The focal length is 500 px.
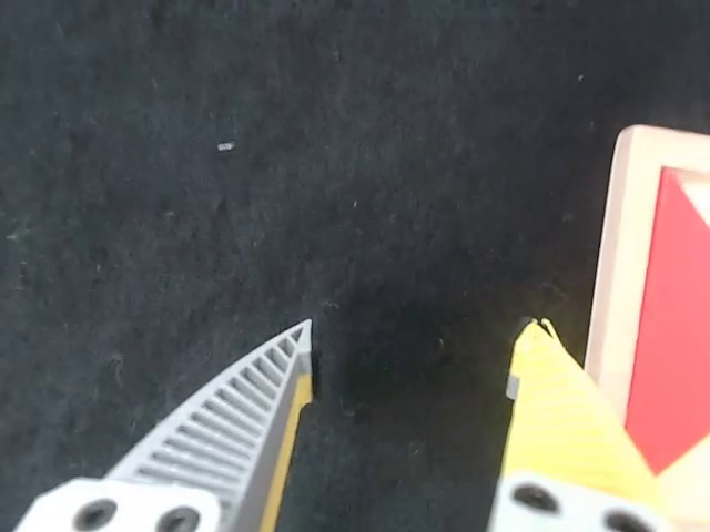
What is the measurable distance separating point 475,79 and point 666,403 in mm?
107

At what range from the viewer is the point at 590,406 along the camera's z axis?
3.87 inches

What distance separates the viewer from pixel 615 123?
14.9 centimetres

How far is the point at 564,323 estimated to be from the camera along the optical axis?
0.487 ft

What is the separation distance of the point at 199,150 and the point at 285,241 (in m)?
0.04

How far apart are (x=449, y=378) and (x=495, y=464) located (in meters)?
0.03

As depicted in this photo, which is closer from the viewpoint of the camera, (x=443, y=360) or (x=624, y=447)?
(x=624, y=447)

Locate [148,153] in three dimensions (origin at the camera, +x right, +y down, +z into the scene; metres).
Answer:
(-0.055, -0.030, 0.144)

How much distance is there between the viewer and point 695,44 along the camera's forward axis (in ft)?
0.49

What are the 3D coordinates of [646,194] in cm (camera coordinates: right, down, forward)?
(8.6, -1.9, 14.4)

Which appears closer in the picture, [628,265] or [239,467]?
[239,467]

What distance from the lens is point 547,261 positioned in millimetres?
148

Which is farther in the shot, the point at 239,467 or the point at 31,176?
the point at 31,176

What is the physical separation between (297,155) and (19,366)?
0.321ft

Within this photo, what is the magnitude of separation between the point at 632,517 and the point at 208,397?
7.3 cm

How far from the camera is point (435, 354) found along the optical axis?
147 mm

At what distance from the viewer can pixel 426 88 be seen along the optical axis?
0.15 meters

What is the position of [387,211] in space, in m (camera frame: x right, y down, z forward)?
(0.013, -0.014, 0.146)

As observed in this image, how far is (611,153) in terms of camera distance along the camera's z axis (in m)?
0.15

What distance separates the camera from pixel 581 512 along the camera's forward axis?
0.07 m

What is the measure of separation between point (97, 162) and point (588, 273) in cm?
14.5
